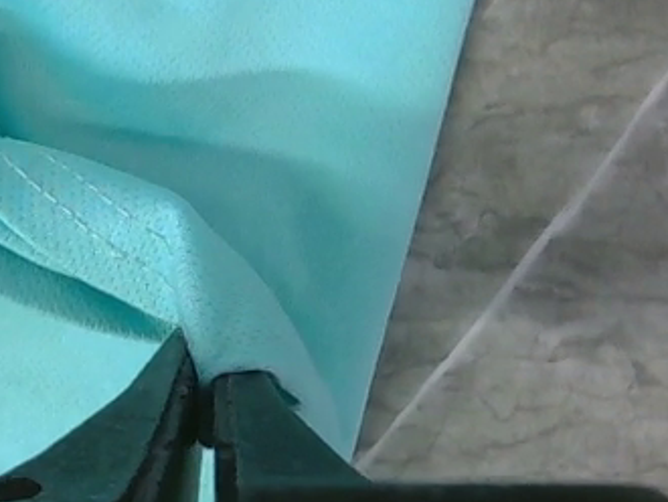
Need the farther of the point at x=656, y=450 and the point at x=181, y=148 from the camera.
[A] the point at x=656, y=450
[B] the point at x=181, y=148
A

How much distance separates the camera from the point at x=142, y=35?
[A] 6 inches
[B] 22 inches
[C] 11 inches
A

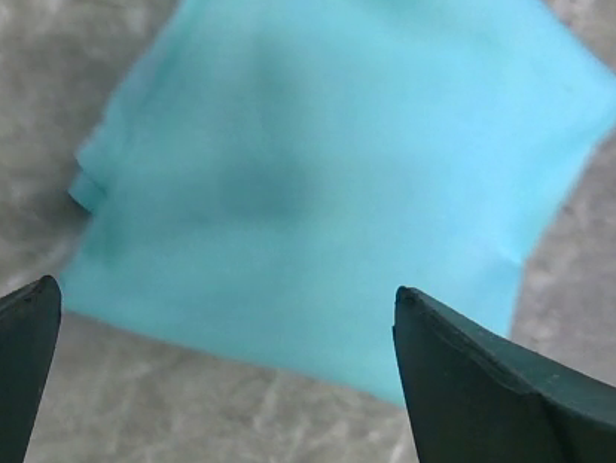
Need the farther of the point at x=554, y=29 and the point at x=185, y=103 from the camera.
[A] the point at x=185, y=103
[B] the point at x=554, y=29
B

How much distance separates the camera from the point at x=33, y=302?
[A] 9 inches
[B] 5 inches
B

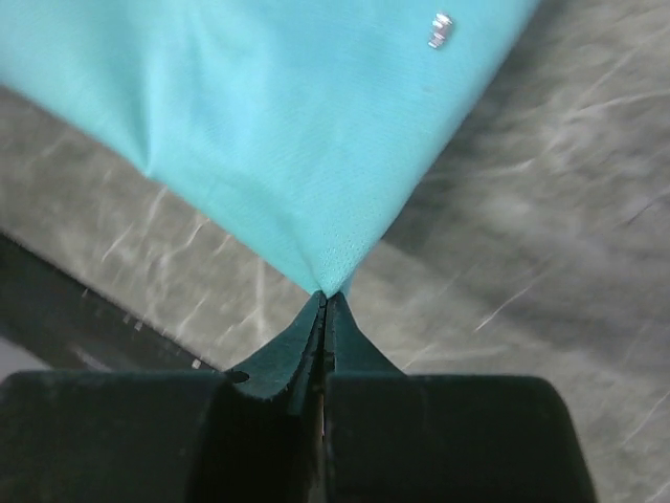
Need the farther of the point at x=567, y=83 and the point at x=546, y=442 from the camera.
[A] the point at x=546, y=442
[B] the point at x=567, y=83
B

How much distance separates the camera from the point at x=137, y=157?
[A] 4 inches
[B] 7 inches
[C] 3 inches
B

